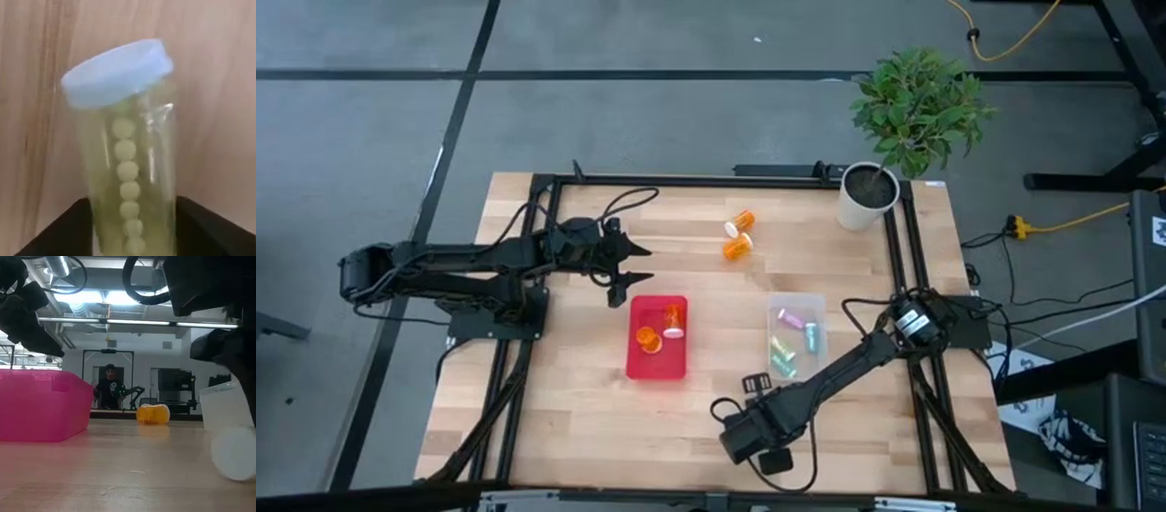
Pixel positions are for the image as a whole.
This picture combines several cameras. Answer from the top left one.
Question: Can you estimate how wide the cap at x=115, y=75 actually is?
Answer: I'd say 0.014 metres.

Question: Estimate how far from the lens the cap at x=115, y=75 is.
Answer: Estimated at 0.087 metres.

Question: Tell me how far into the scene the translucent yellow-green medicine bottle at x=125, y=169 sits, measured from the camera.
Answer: That's 0.095 metres.

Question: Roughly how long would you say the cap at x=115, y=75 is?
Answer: It's 0.029 metres long.

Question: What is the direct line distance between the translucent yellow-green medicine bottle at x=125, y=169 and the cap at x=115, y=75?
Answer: roughly 0.026 metres

